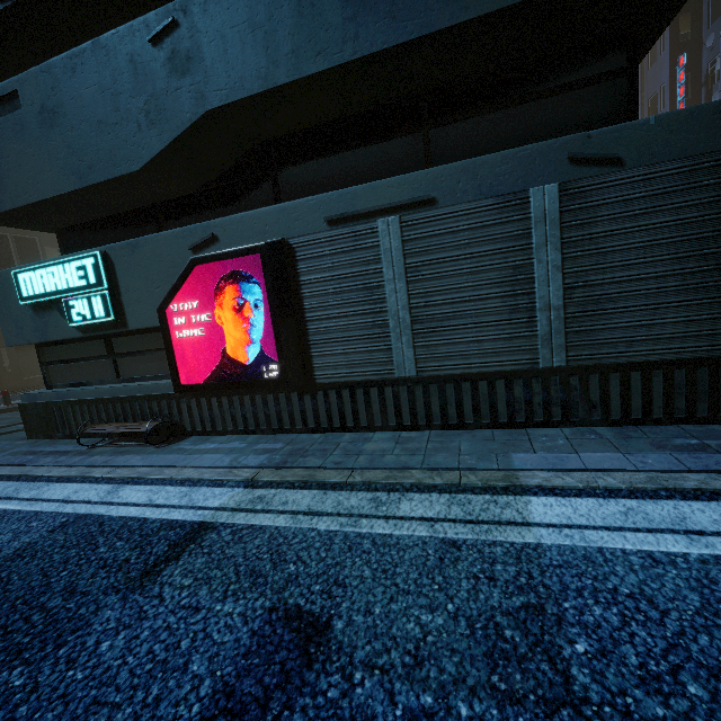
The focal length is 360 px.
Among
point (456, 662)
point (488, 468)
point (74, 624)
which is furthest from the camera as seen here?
point (488, 468)

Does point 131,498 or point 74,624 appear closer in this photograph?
point 74,624

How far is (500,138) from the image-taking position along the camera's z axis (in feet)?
18.0

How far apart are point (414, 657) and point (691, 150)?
5.41m

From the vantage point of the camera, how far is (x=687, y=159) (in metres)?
3.85

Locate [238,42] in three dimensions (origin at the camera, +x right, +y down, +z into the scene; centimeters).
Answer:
(-170, -441, 500)

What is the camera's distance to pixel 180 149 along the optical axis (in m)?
5.80

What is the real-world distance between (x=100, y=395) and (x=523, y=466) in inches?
293

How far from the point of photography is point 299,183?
650cm

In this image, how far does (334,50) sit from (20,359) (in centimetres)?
2528

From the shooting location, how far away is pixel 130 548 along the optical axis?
11.1 ft

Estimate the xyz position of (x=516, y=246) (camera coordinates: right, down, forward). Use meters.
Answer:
(1.93, -1.41, 4.45)

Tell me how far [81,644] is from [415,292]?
4.56 meters

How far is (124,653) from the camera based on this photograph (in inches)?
89.0

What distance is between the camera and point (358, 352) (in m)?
5.27

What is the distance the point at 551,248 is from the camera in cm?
435

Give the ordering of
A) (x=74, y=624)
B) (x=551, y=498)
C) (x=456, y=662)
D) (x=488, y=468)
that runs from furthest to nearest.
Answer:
(x=488, y=468)
(x=551, y=498)
(x=74, y=624)
(x=456, y=662)

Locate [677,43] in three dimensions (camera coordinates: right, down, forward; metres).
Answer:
(17.65, -17.65, 20.06)

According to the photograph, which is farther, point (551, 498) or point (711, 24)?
point (711, 24)

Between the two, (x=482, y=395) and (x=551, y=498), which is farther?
(x=482, y=395)

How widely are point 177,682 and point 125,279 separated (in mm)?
6153

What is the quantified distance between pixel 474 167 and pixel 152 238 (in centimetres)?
510

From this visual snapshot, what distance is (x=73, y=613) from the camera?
2658mm
